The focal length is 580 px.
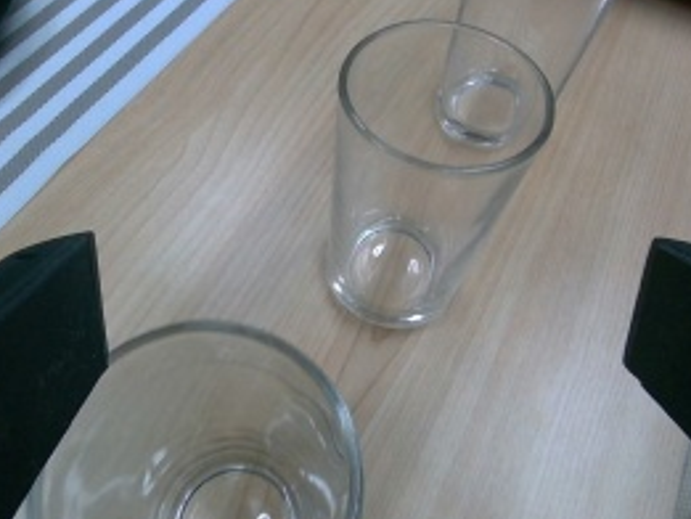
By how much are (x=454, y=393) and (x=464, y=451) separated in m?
0.02

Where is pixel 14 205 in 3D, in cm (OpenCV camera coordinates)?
(-15.5, -2.5, 26.0)

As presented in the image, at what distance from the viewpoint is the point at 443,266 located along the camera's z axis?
0.20 m

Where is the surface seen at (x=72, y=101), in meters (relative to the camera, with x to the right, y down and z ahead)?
(-0.145, -0.084, 0.295)

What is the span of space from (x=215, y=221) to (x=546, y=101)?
0.16m

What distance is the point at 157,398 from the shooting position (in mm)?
201

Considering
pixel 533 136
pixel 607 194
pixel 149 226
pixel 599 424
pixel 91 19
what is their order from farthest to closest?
pixel 91 19
pixel 607 194
pixel 149 226
pixel 599 424
pixel 533 136

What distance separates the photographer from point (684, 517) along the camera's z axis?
238mm

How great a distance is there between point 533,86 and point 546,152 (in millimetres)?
142

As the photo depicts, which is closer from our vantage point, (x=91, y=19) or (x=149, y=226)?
(x=149, y=226)

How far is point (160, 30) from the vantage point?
32.9cm

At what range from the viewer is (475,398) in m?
0.23

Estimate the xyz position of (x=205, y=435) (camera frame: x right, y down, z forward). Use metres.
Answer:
(-0.052, 0.065, 0.211)

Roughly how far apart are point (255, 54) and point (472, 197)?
0.21m

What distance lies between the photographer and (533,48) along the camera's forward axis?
0.792 feet

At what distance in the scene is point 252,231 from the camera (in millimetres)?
265

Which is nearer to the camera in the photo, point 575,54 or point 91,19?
point 575,54

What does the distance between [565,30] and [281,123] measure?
141 mm

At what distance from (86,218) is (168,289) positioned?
56 millimetres

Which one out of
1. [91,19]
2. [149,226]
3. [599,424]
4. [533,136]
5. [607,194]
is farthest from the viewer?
[91,19]

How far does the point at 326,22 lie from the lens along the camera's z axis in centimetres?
34.5

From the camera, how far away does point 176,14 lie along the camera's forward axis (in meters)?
0.34

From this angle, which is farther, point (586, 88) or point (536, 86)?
point (586, 88)
